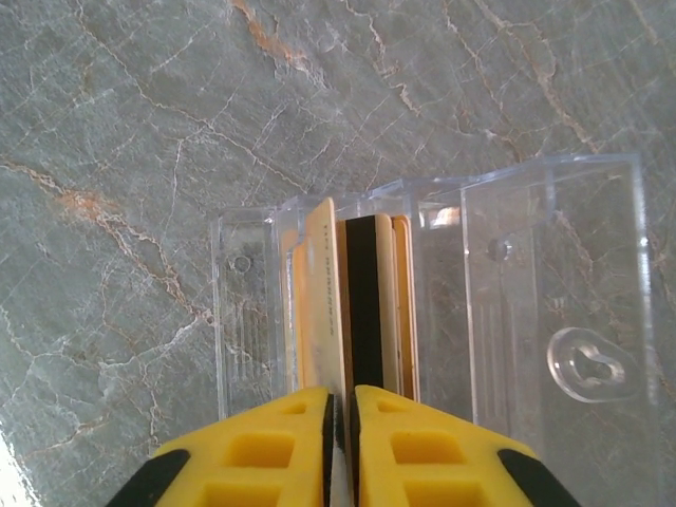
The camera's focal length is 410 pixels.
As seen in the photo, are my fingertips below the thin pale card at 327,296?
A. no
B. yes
B
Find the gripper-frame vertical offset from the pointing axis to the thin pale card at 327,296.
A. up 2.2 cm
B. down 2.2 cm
A
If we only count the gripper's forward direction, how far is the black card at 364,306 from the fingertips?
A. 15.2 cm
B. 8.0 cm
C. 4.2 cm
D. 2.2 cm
D
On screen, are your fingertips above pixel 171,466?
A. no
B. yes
B
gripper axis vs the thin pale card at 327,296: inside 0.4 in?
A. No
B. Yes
A
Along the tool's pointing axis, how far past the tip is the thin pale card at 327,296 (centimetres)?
1.1 cm
